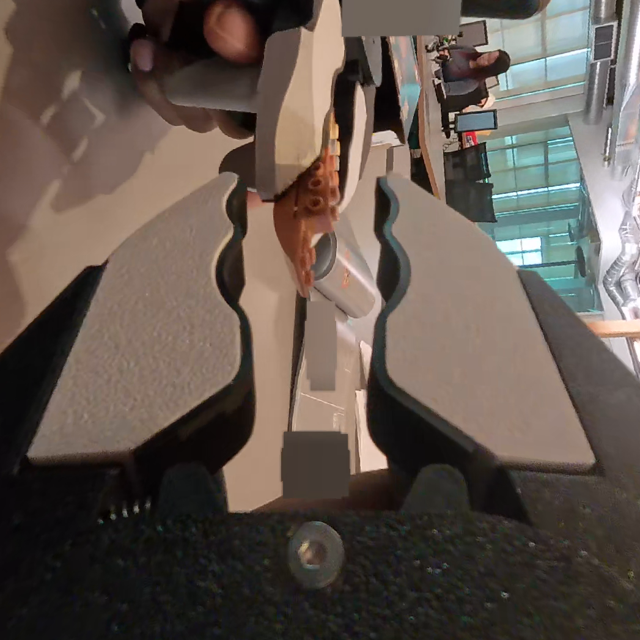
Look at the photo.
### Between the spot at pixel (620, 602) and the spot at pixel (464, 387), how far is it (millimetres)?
28 mm

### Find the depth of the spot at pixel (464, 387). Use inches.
3 in

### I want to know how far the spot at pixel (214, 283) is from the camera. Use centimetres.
9 cm

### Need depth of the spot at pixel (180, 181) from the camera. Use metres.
0.27 m

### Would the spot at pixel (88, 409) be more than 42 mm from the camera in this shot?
yes

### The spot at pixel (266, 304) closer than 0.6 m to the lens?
yes

